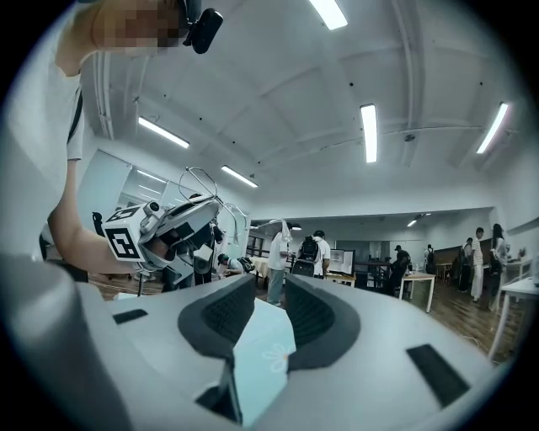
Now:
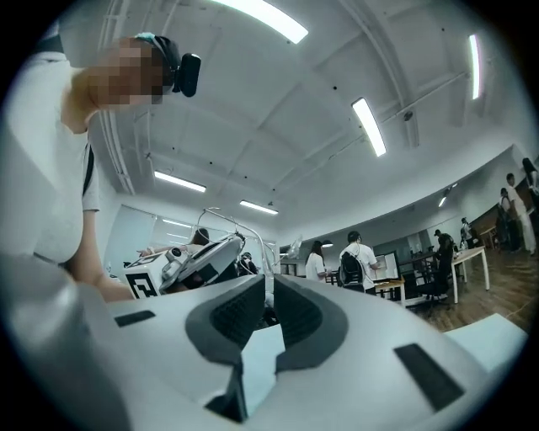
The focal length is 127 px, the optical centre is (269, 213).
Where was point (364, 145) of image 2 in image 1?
[358, 147]
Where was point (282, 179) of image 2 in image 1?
[270, 155]
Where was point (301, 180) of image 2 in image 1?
[289, 161]
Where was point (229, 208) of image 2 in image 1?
[209, 170]
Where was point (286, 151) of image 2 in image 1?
[282, 128]
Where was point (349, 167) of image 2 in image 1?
[337, 162]
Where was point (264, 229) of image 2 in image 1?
[240, 199]
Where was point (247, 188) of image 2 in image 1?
[232, 154]
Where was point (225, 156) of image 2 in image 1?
[218, 115]
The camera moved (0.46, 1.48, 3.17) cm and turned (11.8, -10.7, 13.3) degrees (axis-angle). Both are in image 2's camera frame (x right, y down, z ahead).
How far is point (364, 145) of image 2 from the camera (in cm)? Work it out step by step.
Match in image 1: (358, 147)
Lens distortion: too large to triangulate
Estimated depth ≈ 230.4 cm
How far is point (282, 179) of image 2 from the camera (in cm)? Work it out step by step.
Match in image 1: (270, 155)
Lens distortion: small
Corrected for the turn = (270, 155) rotated by (-11.8, 10.7, -13.3) degrees = (283, 182)
Shift in y = 182 - 179 = 3 px, too small to triangulate
Estimated depth ≈ 365.7 cm
